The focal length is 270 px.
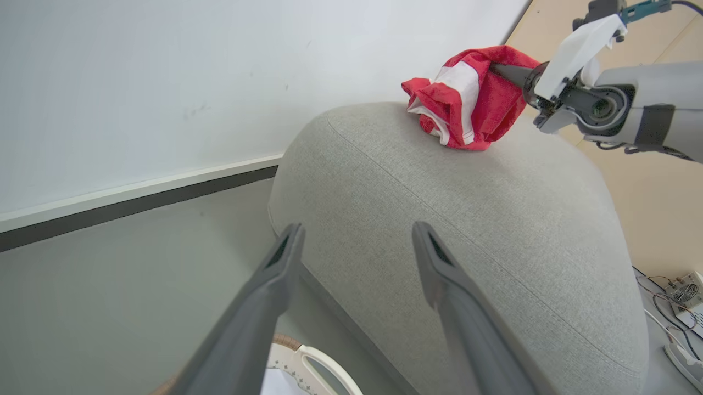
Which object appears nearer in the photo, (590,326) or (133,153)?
(590,326)

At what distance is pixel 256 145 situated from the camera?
0.66 m

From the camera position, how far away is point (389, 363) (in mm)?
411

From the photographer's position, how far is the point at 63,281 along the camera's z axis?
1.294 ft

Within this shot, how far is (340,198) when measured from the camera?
370 millimetres

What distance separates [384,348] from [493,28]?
142.1cm

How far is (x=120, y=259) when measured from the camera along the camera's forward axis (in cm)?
45.4

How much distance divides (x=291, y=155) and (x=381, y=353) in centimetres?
34.1

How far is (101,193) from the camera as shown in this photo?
0.45 metres

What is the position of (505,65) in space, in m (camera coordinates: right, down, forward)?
(0.197, -0.185, 0.338)

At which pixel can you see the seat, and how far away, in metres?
(495, 220), 0.326 metres

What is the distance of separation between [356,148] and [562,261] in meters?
0.29

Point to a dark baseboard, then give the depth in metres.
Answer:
[137,203], 0.513 metres

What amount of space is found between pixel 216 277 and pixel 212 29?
42.5cm

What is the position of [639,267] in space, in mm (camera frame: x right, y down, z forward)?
(1288, 265, 1136)

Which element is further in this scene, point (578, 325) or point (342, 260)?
point (342, 260)

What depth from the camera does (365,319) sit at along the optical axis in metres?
0.40

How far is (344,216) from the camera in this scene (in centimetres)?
37.0
